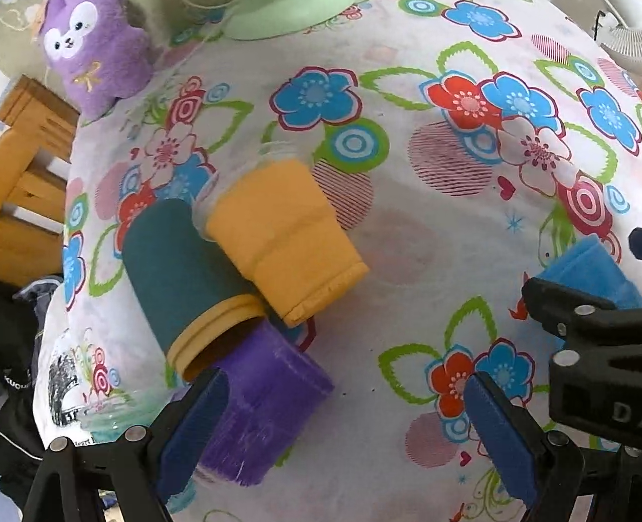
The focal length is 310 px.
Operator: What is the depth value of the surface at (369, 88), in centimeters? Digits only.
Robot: 22.4
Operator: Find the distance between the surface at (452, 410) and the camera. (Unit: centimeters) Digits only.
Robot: 15.7
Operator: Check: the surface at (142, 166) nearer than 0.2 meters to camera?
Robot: Nope
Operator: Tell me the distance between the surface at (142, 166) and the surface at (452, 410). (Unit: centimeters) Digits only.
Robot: 33.5
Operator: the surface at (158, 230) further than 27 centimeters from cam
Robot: Nope
